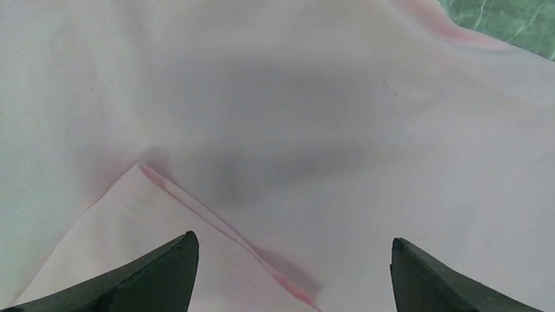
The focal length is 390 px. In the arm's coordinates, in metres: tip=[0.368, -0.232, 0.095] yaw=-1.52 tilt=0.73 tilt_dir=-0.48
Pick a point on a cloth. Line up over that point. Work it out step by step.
Cloth: at (311, 97)
Where the gripper would land: (240, 195)
Offset right in the picture ≈ 0.041 m
Offset up in the picture ≈ 0.054 m
Picture right, in the arm's axes = (cos(yaw), sin(yaw)) = (cos(-1.52), sin(-1.52)) = (0.051, -0.999)
Picture up, in the arm's axes = (-sin(yaw), cos(yaw)) = (0.999, 0.051)
Move = offset right · picture right + offset up · picture up = 0.041 · (0.051, -0.999) + 0.054 · (0.999, 0.051) = (0.056, -0.038) m
Target = tip + move = (0.368, -0.232) + (0.056, -0.038) = (0.424, -0.270) m
Length of the move = √(0.056² + (-0.038)²) = 0.068 m
Lined up before the move (within 0.02 m)? 0.068 ≥ 0.02, so no
